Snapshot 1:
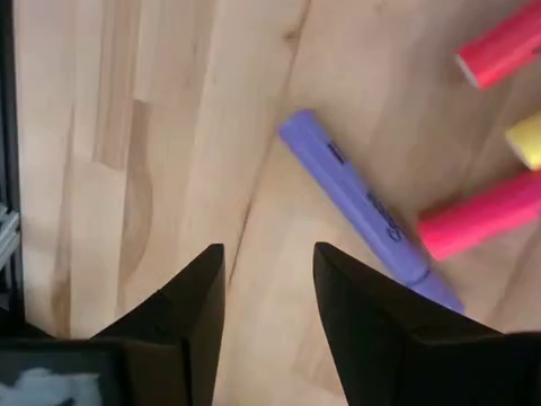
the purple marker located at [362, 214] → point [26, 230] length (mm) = 264
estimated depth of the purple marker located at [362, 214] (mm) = 180
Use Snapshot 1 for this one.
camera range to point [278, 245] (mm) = 219
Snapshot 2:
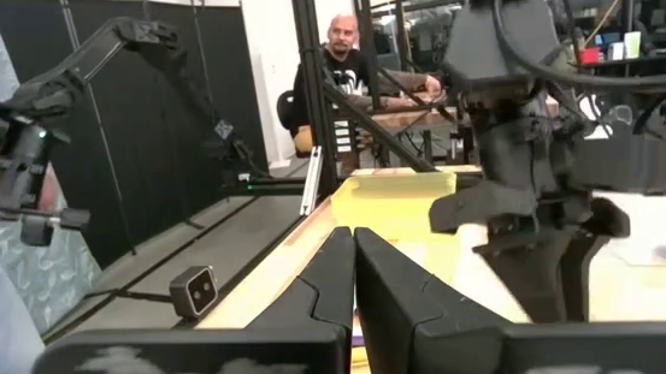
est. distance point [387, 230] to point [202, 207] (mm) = 2688
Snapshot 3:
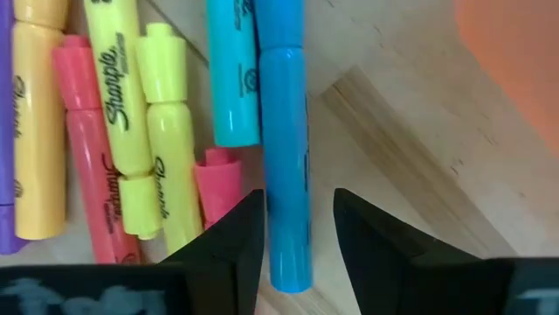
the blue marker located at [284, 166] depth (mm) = 105
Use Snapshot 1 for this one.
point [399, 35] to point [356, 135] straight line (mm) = 46
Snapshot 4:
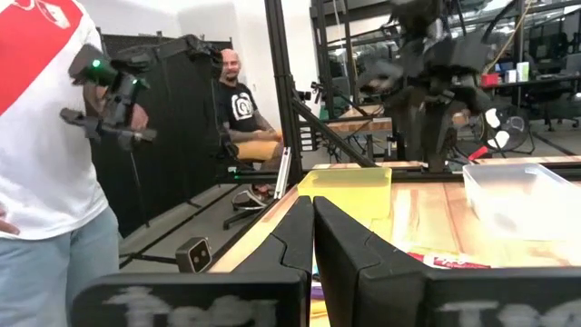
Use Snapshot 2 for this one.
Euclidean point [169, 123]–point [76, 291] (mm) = 1264
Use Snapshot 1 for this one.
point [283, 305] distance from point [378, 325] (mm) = 169
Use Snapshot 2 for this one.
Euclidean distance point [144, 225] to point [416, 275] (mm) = 2812
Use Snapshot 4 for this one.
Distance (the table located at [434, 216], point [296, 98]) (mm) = 458
